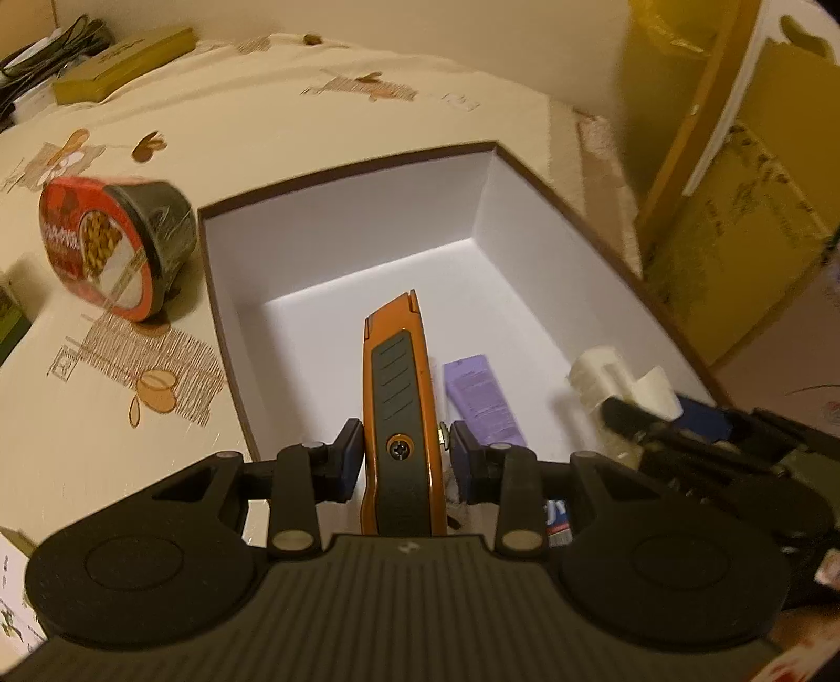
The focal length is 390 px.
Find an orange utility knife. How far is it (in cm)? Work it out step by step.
Location: (400, 389)
Edges: (363, 413), (434, 413)
Span in the image = 434 - 363 = 71 px
Actual span: about 2.8 cm
Distance from the camera = focal length * actual span / span in the image = 390 * 2.8 / 71 = 15.4 cm
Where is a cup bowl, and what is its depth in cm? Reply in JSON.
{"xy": [113, 247], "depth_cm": 25.2}
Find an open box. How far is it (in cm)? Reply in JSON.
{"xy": [336, 226], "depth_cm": 30.0}
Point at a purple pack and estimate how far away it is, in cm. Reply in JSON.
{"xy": [483, 399], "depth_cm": 27.9}
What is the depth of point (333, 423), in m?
0.28
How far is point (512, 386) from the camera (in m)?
0.31
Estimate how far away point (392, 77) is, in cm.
63.6
